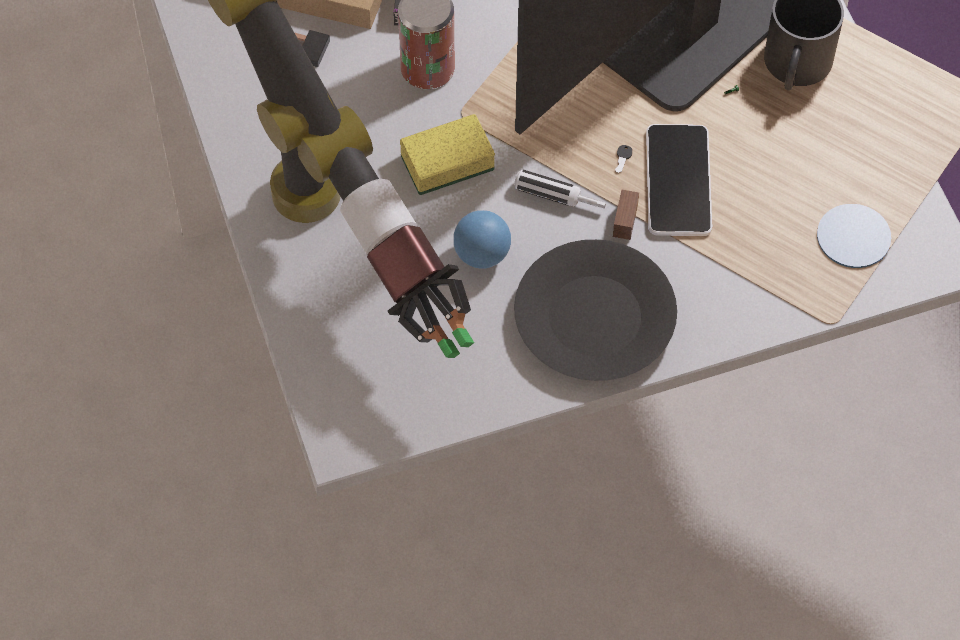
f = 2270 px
1. Check whether the distance from the camera to the phone at (678, 180) exceeds 20 ft. True or false?
false
2. What's the distance from my viewpoint to the mug at (803, 40) (feet)?
8.8 ft
3. The surface at (35, 55) — depth (feet)?
12.3 ft
